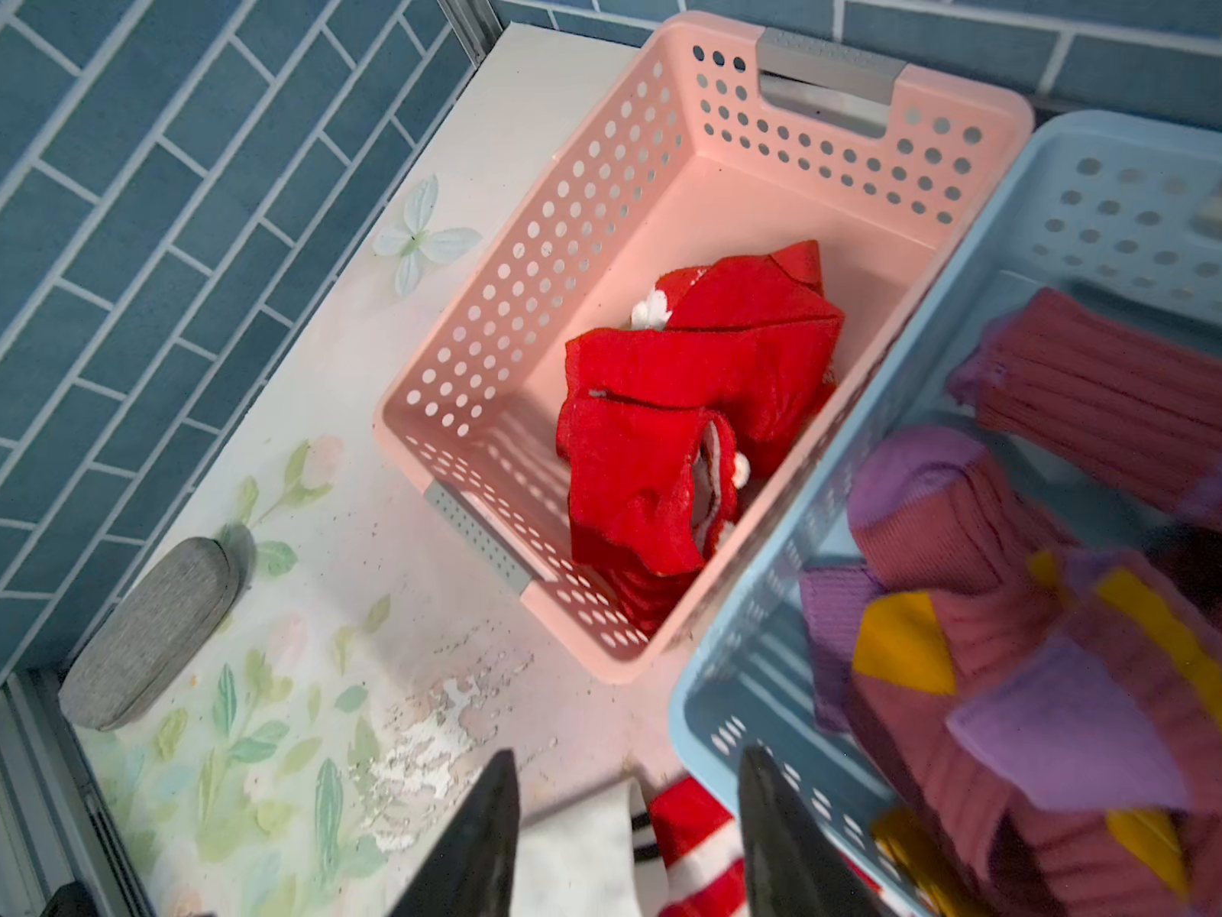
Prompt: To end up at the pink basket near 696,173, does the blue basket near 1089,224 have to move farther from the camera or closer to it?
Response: Farther

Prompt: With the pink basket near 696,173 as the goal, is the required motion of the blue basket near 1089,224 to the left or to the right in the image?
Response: Left

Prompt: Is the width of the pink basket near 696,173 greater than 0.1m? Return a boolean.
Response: True

